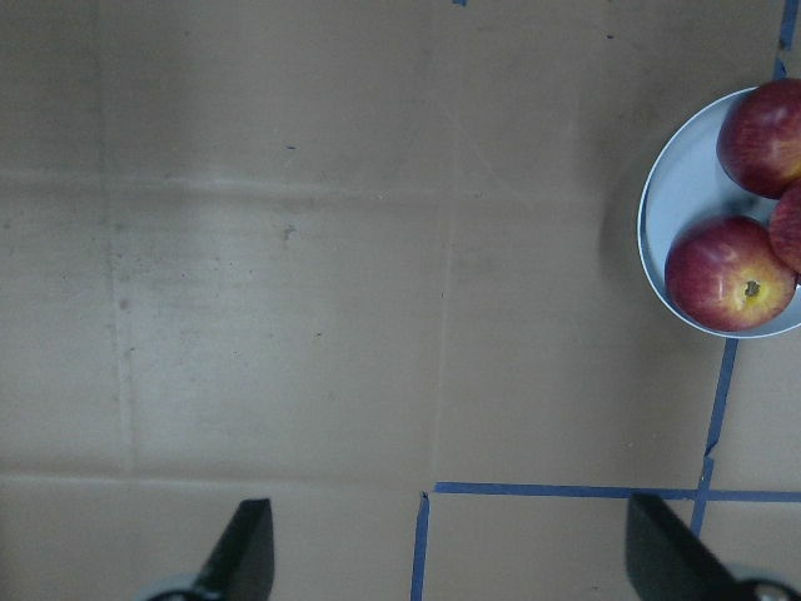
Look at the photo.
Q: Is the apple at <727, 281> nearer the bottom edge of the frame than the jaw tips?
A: No.
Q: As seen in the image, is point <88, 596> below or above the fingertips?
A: Below.
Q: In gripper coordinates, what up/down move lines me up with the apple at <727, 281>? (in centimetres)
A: Up 4.8 centimetres.
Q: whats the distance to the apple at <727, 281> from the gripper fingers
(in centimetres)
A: Around 31.2 centimetres.
